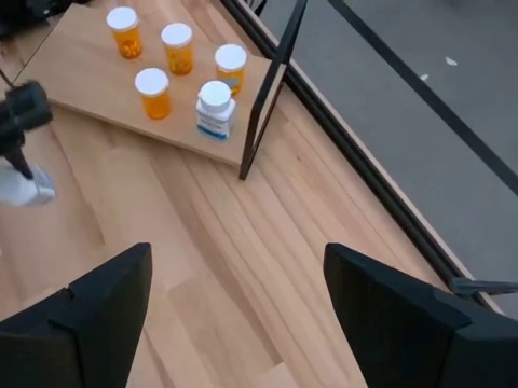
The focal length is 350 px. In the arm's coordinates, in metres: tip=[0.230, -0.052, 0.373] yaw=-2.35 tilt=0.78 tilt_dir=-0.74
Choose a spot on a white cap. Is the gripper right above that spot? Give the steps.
White cap: pixel (231, 55)
Going straight down, the gripper lands at: (228, 327)
Gap right in the image: about 0.011 m
Gap up in the image: about 0.353 m
Image right, in the arm's axes = (cos(yaw), sin(yaw)) = (cos(-2.35), sin(-2.35)) = (-0.703, -0.711)
Image up, in the arm's axes = (-sin(yaw), cos(yaw)) = (0.711, -0.703)
Move = gap right * image right + gap up * image up = 0.011 * (-0.703, -0.711) + 0.353 * (0.711, -0.703) = (0.243, -0.256) m
Goal = tip + move = (0.230, -0.052) + (0.243, -0.256) = (0.473, -0.308) m
Length of the move = sqrt(0.243^2 + (-0.256)^2) = 0.353 m
Lined up (within 0.02 m)? 0.353 >= 0.02, so no
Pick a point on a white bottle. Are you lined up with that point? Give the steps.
White bottle: pixel (215, 101)
Going straight down, the gripper lands at: (228, 327)
Gap right in the image: about -0.012 m
Gap up in the image: about 0.261 m
Image right, in the arm's axes = (cos(yaw), sin(yaw)) = (cos(-2.35), sin(-2.35)) = (-0.703, -0.711)
Image up, in the arm's axes = (-sin(yaw), cos(yaw)) = (0.711, -0.703)
Move = gap right * image right + gap up * image up = -0.012 * (-0.703, -0.711) + 0.261 * (0.711, -0.703) = (0.194, -0.175) m
Goal = tip + move = (0.230, -0.052) + (0.194, -0.175) = (0.424, -0.227) m
Length of the move = sqrt(0.194^2 + (-0.175)^2) = 0.261 m
Lined up (within 0.02 m)? 0.261 >= 0.02, so no
